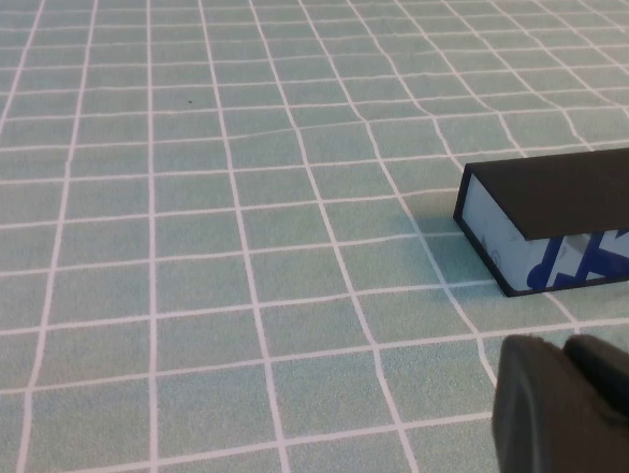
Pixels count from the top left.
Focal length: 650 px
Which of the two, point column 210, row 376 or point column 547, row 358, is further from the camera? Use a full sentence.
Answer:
In terms of distance to the camera, between point column 210, row 376 and point column 547, row 358 the larger belongs to point column 210, row 376.
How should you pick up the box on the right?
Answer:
Grip its sides gently.
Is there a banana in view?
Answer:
No, there isn't.
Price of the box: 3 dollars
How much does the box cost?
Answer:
The box costs 3 dollars.
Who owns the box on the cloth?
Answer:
Can't tell from the photo.
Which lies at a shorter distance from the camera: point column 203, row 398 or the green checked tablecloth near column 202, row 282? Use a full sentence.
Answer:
Between point column 203, row 398 and the green checked tablecloth near column 202, row 282, the one more in the foreground is point column 203, row 398.
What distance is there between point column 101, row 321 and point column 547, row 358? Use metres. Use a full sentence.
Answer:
The distance separating point column 101, row 321 and point column 547, row 358 is roughly 0.242 m.
